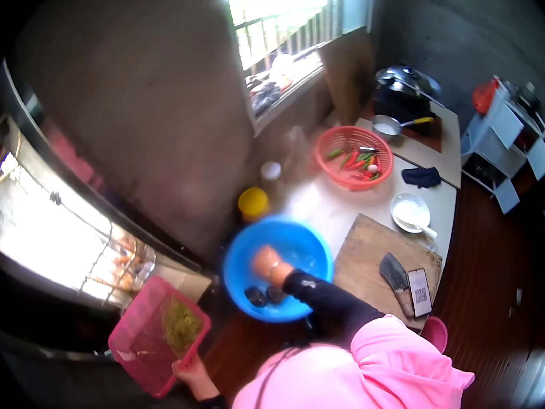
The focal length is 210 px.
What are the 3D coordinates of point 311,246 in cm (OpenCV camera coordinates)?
(13.2, 14.3, 69.4)

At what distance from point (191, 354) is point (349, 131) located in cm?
102.2

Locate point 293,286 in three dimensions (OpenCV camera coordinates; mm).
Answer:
(41, 169, 409)

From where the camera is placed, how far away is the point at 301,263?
0.674 meters

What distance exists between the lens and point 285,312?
570 millimetres

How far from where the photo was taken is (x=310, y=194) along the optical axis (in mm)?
853

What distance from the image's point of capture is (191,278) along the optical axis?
1.499 m

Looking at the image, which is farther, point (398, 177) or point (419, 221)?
point (398, 177)

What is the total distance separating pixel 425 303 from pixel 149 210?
840 mm

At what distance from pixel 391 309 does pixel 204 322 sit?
55.1cm

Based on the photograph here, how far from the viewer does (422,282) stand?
20.94 inches

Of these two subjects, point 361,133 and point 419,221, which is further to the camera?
point 361,133

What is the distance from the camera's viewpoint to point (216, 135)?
49.3 centimetres

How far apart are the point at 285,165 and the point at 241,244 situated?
14.38 inches

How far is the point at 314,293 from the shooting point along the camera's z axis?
15.12 inches

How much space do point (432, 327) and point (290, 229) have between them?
3.477 feet

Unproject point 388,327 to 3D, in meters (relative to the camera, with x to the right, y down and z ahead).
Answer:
(0.159, 0.172, 0.221)

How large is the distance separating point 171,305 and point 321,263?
0.489 metres

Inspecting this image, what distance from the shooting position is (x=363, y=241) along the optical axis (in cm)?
65.4

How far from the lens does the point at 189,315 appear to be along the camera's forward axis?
46.7cm
